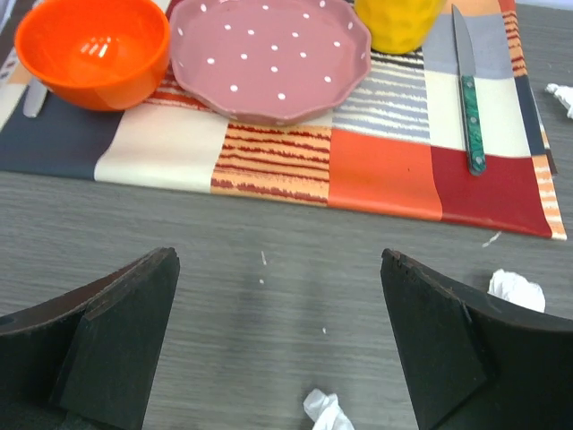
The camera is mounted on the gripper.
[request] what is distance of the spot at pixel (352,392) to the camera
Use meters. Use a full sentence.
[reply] The spot at pixel (352,392) is at a depth of 0.225 meters.
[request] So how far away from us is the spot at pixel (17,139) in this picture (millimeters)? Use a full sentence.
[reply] The spot at pixel (17,139) sits 288 millimeters from the camera.
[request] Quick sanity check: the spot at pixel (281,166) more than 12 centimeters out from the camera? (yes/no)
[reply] Yes
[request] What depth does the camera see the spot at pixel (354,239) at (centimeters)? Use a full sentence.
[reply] From where the picture was taken, the spot at pixel (354,239) is about 27.3 centimeters away.
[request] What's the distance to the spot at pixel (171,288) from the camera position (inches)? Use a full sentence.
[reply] From the viewpoint of this photo, the spot at pixel (171,288) is 5.2 inches away.
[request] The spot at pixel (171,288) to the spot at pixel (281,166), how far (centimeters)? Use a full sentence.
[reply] The estimated distance from the spot at pixel (281,166) to the spot at pixel (171,288) is 17.6 centimeters.
